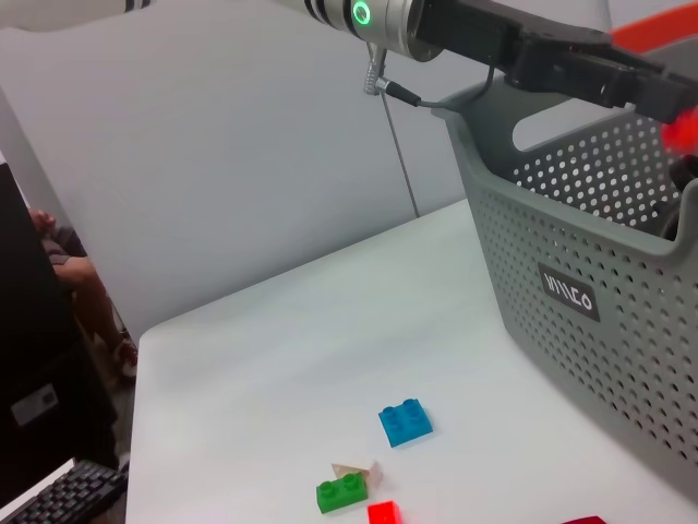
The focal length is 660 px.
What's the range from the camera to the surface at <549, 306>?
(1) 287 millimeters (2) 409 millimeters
(2)
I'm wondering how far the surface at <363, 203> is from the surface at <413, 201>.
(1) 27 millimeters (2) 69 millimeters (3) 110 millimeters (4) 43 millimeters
(2)
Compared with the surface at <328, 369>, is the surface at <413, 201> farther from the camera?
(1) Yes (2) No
(1)
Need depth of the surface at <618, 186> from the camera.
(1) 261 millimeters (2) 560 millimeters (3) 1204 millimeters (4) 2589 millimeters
(2)
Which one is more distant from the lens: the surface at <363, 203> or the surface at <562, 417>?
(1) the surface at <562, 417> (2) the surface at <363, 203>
(2)
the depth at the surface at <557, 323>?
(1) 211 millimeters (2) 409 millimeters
(2)
